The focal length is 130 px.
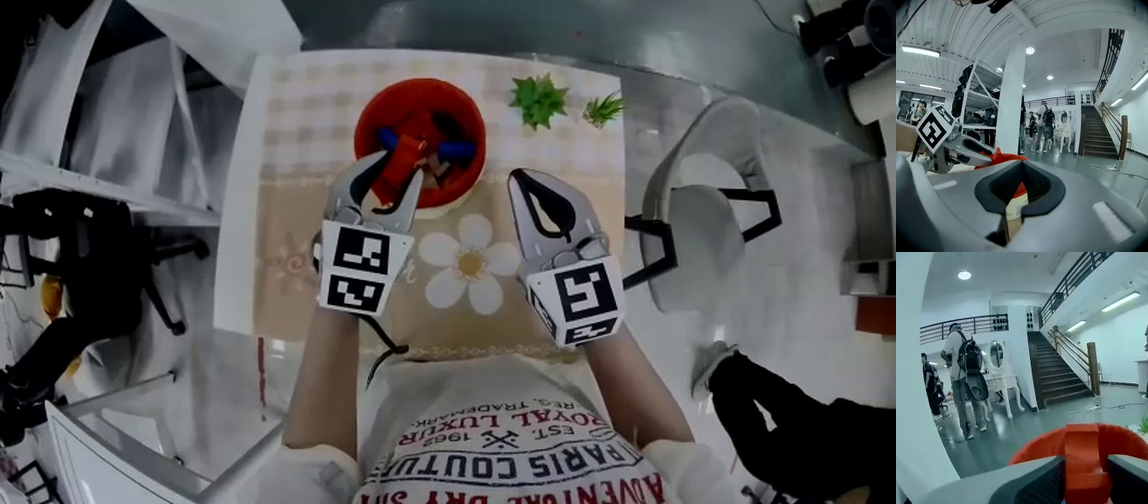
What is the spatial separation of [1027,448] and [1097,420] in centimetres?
173.0

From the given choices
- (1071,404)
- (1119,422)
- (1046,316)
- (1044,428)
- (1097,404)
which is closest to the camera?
(1119,422)

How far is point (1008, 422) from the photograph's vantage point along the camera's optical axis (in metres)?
2.30

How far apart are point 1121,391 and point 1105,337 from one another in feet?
6.49

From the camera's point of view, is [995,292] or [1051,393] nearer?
[1051,393]

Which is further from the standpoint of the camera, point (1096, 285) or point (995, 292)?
point (995, 292)

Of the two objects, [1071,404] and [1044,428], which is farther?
[1071,404]

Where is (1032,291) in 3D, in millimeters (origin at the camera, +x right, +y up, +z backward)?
(189, 4195, -6189)

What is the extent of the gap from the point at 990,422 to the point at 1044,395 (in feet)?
4.02

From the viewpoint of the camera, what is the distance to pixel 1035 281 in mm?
5835

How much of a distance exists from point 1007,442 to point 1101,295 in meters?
3.70

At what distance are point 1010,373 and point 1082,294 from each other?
2531mm

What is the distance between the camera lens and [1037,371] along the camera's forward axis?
8.209ft

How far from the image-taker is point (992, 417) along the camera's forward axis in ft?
9.07

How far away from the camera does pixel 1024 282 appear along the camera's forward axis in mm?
5821

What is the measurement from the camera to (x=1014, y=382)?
8.903 ft

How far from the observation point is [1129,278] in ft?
5.89

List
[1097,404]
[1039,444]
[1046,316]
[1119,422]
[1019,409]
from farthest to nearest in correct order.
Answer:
1. [1046,316]
2. [1019,409]
3. [1097,404]
4. [1119,422]
5. [1039,444]

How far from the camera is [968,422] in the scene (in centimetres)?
197.0

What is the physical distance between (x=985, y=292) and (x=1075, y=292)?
4664 millimetres

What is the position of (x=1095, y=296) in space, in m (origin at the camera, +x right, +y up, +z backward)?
(1.600, 2.135, -2.717)

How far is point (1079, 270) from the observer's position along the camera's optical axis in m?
3.08

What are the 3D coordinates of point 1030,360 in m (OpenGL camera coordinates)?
(0.144, 0.329, -2.509)
